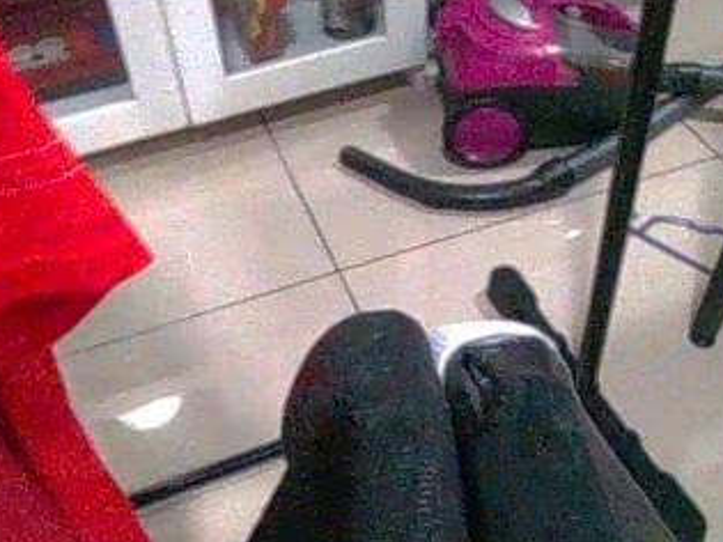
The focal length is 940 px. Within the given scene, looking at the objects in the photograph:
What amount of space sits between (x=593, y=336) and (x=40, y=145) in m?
0.679

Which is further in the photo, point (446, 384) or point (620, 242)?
point (620, 242)

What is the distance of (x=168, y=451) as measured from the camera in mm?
953

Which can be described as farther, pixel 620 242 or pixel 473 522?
pixel 620 242

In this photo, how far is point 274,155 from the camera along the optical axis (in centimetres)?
125.3

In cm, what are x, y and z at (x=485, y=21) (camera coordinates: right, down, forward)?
(15.3, -30.8, 116.4)

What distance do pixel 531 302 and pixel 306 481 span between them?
0.976 m

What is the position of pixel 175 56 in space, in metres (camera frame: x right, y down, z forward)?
(-0.235, -0.270, 1.181)

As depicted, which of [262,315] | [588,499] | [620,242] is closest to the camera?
[588,499]

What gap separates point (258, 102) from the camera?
1.268 metres

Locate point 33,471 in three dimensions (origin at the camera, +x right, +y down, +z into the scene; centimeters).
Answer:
(-19.6, 12.0, 55.2)

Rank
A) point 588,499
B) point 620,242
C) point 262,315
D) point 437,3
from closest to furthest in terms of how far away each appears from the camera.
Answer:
point 588,499, point 620,242, point 262,315, point 437,3

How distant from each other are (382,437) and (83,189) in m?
0.285

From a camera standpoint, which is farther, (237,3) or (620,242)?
(237,3)

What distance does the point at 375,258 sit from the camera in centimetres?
111.6

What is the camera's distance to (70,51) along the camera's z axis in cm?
117.9

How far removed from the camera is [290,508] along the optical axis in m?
0.071

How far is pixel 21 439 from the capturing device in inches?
20.67

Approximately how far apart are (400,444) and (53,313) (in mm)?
318

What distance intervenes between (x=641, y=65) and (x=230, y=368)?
539mm

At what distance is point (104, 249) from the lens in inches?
13.52

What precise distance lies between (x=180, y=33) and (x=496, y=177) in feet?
1.434

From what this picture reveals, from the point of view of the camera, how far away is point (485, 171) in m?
1.219
